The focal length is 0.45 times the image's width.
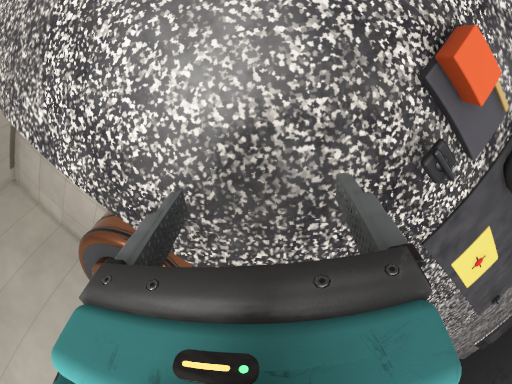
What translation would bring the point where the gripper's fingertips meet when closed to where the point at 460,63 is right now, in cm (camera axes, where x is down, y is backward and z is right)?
(-10.2, 4.8, 15.7)

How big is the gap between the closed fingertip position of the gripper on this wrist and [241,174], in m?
0.065

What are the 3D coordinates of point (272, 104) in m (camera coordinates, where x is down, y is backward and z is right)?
(-0.073, -0.181, 0.014)

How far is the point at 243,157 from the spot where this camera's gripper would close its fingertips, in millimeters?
63

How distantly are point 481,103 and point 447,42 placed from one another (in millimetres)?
60

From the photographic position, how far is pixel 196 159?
208mm

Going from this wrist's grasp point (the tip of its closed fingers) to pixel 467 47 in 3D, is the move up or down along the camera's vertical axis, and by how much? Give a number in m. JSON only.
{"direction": "up", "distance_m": 0.116}

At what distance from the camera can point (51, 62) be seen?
0.157 meters

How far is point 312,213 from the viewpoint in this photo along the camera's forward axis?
228mm

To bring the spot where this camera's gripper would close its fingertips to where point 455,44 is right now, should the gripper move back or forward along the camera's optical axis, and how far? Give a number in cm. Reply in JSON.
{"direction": "back", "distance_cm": 4.8}

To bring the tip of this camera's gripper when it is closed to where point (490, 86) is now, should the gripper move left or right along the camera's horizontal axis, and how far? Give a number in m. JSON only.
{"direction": "right", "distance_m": 0.202}

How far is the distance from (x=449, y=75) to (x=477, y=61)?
3.2 centimetres

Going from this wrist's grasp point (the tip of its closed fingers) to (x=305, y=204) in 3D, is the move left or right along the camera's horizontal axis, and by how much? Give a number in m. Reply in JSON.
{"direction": "right", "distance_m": 0.048}

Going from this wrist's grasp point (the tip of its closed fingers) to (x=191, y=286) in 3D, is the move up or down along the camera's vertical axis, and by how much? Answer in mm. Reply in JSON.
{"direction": "down", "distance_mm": 25}

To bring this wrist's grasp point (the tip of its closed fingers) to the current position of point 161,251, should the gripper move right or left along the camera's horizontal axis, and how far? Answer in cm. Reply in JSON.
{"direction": "left", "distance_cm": 5.4}

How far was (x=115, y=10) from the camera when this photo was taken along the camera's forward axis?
5.45 inches

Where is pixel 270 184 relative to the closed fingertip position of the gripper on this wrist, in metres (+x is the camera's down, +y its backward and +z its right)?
(-0.009, -0.063, 0.012)

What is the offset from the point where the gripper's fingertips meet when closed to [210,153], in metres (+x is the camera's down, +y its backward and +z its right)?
(-0.038, -0.052, -0.043)

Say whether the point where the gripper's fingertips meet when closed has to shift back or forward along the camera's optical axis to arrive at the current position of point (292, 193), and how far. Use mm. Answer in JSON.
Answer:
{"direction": "forward", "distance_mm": 66}

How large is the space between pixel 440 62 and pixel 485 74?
0.149 feet
